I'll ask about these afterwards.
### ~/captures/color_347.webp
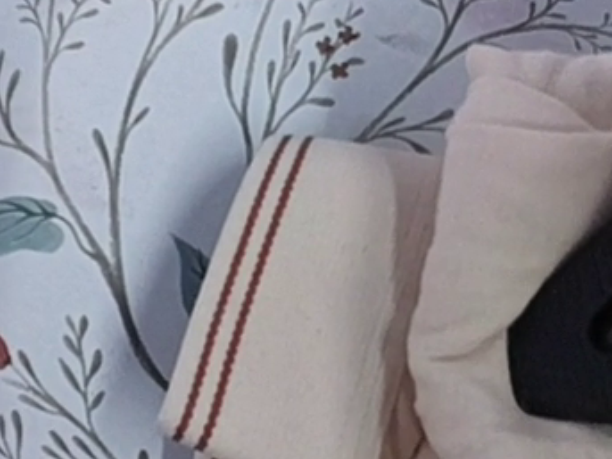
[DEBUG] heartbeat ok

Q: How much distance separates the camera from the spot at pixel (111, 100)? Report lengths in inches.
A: 4.7 in.
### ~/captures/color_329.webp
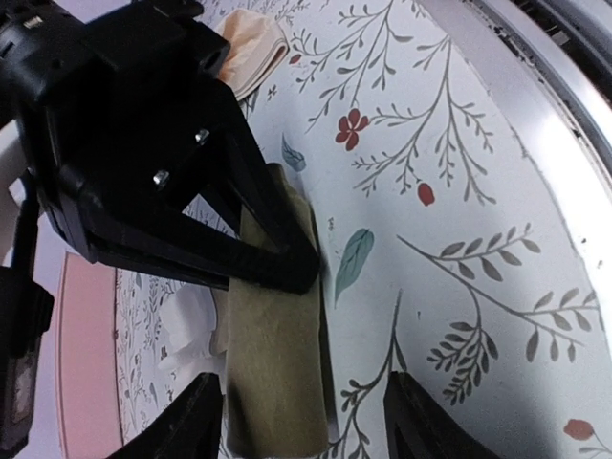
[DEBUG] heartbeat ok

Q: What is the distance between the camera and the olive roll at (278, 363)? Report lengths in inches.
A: Roughly 4.0 in from the viewpoint.
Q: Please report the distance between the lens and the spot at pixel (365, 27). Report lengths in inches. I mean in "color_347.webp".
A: Looks like 4.9 in.
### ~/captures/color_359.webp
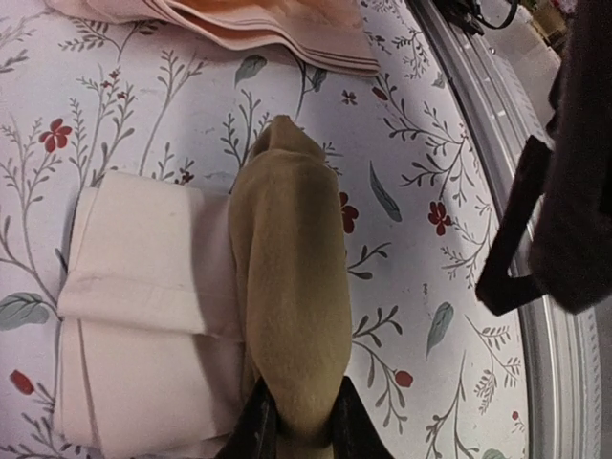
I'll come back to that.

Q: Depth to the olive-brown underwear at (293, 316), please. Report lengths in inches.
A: Depth: 2.9 in.
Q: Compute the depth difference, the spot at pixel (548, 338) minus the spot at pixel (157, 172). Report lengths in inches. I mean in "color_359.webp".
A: The gap is 2.9 in.
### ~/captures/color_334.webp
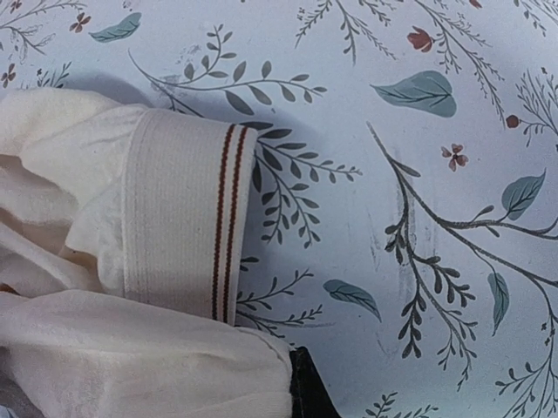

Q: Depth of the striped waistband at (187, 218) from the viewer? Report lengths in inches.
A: About 3.2 in from the camera.
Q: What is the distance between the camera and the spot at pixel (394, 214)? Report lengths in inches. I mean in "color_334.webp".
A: Approximately 3.8 in.
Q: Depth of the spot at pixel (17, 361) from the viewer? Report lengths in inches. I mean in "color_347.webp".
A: The camera is 4.3 in from the spot at pixel (17, 361).
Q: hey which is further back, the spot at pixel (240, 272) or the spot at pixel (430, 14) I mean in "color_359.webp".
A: The spot at pixel (430, 14).
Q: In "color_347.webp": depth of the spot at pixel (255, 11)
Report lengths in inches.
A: Its depth is about 4.9 in.
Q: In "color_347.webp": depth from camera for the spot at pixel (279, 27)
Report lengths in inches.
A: The spot at pixel (279, 27) sits about 4.8 in away.
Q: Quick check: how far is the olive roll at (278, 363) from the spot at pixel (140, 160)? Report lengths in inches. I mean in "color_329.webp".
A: About 3.0 in apart.
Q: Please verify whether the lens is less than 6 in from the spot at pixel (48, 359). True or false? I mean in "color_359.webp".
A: true
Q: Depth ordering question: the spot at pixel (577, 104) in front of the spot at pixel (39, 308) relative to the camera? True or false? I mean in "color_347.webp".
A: true
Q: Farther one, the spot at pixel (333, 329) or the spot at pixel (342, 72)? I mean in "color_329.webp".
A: That's the spot at pixel (342, 72).
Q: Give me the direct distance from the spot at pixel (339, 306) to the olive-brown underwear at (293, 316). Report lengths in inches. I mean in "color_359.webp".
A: The distance is about 0.5 in.
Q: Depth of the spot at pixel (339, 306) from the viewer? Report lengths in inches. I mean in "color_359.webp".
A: Looks like 3.2 in.
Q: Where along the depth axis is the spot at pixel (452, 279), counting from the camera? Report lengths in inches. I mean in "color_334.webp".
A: Close to 3.8 in.
